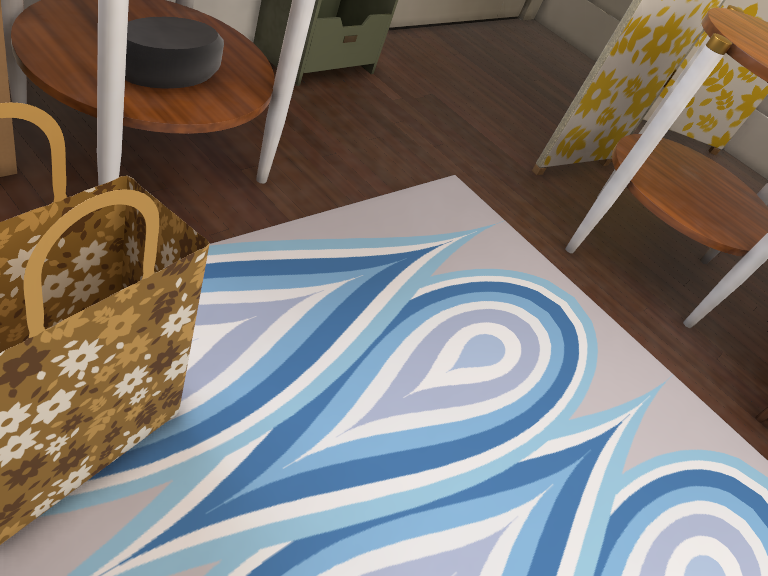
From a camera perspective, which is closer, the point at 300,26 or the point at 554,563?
the point at 554,563

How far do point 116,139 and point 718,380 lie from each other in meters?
1.414

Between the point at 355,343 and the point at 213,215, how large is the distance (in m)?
0.421

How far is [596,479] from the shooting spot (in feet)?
3.819

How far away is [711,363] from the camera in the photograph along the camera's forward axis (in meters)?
1.537

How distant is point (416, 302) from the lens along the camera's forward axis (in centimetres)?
133.5

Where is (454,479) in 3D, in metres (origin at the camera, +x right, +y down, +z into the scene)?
(0.120, 0.326, 1.064)

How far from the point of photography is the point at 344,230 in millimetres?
1422

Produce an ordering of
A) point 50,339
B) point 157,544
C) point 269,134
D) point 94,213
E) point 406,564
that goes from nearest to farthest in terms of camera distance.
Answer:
point 50,339
point 94,213
point 157,544
point 406,564
point 269,134

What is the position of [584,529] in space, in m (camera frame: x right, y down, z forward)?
(0.346, 0.417, 1.080)

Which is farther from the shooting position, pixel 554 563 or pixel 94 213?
pixel 554 563

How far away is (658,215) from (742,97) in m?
1.221

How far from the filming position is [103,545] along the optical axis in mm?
821

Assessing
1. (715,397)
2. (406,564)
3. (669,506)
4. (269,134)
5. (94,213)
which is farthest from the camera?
(715,397)

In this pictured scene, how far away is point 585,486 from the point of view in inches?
45.06

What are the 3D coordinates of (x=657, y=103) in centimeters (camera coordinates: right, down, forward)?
(103.7, -70.0, 237.1)

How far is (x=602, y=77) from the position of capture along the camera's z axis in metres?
1.691

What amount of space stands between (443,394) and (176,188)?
715 millimetres

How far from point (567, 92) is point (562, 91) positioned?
24 mm

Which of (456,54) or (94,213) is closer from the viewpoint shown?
(94,213)

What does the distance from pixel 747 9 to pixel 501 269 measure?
56.62 inches

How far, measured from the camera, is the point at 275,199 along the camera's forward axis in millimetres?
1427

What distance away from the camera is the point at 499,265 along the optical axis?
152.1cm
